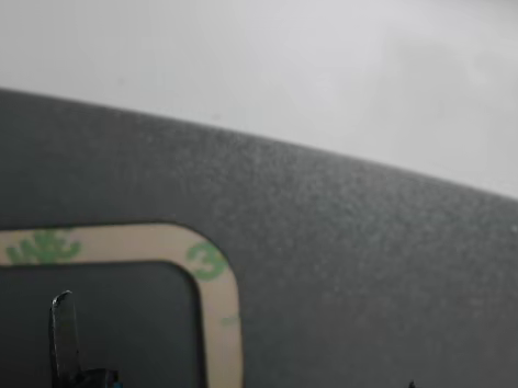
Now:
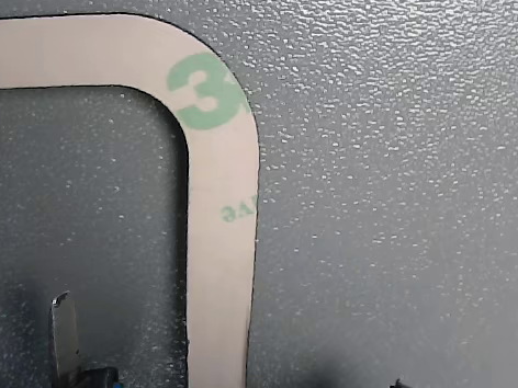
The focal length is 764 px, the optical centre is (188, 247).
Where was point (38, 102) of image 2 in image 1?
[119, 269]
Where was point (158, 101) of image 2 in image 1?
[182, 267]
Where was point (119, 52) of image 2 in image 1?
[160, 241]
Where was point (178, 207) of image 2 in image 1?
[196, 322]
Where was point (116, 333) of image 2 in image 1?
out of view
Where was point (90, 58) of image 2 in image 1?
[145, 245]
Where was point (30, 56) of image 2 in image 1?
[113, 245]
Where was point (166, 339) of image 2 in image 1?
out of view
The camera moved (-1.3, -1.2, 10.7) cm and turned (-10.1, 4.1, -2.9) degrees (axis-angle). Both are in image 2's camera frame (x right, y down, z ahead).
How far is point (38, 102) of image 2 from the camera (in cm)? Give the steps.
In image 1: (119, 269)
Lens distortion: too large to triangulate
Depth ≈ 11.7 cm
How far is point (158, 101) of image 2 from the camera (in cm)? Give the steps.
In image 1: (182, 267)
Lens distortion: small
Without the rotation = (182, 267) rotated by (10.1, -4.1, 2.9) degrees = (129, 130)
Parallax in x = 129 − 158 = -29 px
Pixels from centre = 129 − 188 = -59 px
Depth = (focal length × move right − pixels from centre × move ahead) ÷ parallax = (764 × (-1.3) − (-59) × 10.7) ÷ (-29) = (-993.2 − (-631.3)) ÷ (-29) = -361.9 ÷ (-29) = 12.5 cm
